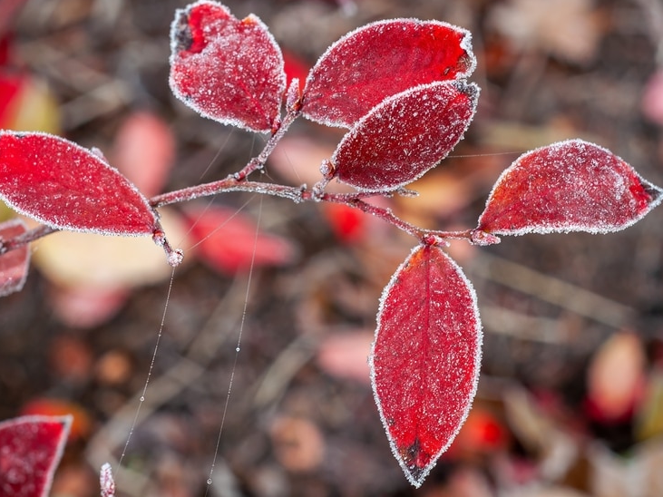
Could you tell me how far apart the fallen dry leaf at (551, 18) and the spot at pixel (324, 481) really are in centimetres? Tell me briefly.
roughly 20.9 centimeters
How far is the spot at pixel (581, 53) away from the spot at pixel (278, 398) in centimetres? Answer in a sentence.
That's roughly 18.9 centimeters.
What's the distance from my viewpoint to the spot at pixel (581, 53) in centimetres? Answer in a sentence.
I'd say 49.6 centimeters.
How far away from the viewer does the spot at pixel (50, 325) sit in centimetres? Tell me briefly.
45.5 centimeters.
